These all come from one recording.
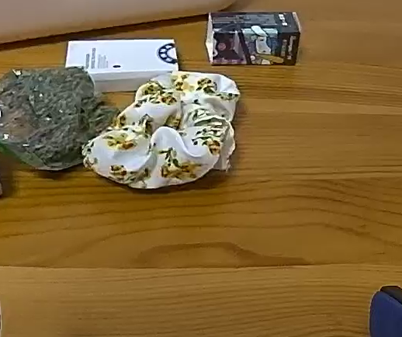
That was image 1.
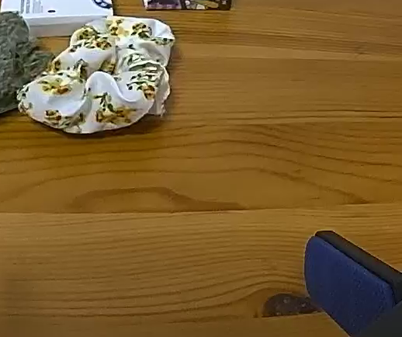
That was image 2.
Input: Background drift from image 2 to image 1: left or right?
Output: right
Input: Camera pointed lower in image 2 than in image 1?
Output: yes
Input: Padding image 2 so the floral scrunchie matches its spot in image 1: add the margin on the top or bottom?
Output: top
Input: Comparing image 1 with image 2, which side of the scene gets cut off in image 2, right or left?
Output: left
